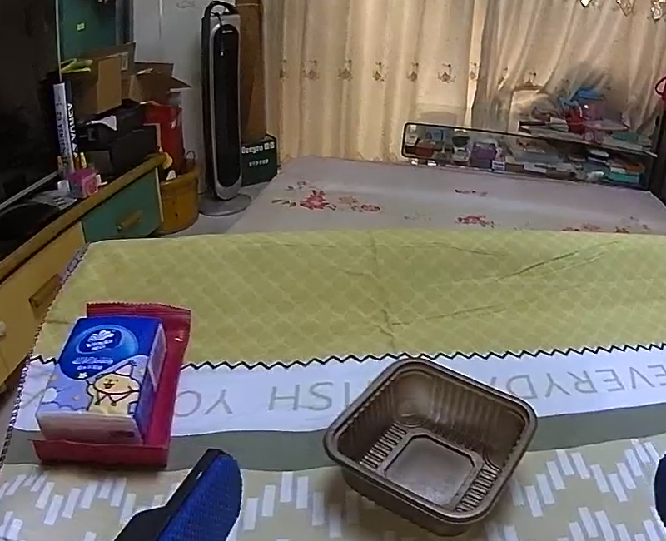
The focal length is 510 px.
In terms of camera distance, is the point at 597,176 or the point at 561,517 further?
the point at 597,176

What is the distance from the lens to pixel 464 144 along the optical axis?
242.5cm

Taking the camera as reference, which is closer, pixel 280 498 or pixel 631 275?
pixel 280 498

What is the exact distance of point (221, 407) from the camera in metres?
0.243

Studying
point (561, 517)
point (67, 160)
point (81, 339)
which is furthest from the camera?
point (67, 160)

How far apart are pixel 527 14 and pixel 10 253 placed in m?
2.558

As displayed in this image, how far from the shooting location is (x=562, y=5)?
7.409 ft

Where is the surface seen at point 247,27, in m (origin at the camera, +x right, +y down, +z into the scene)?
(-0.494, -1.261, 2.445)

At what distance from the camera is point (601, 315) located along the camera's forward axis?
0.299 meters

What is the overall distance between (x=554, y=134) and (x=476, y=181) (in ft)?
1.893

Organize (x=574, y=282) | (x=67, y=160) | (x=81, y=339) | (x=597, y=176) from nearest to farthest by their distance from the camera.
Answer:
(x=81, y=339) → (x=574, y=282) → (x=67, y=160) → (x=597, y=176)

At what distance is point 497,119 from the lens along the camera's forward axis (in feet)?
8.579

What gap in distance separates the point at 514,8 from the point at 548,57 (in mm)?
331

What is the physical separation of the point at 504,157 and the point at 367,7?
43.10 inches

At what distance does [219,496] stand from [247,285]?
228 mm

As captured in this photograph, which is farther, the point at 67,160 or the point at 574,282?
the point at 67,160

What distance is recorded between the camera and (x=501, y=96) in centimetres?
262.6

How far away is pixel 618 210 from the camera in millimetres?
1926

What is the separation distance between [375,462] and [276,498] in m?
0.046

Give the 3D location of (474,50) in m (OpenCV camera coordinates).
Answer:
(0.723, -1.226, 2.556)

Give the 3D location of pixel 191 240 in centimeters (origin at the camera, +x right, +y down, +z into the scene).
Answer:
(-10.0, -2.2, 35.1)

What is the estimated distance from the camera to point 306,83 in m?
2.683

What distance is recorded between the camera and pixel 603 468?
0.196m
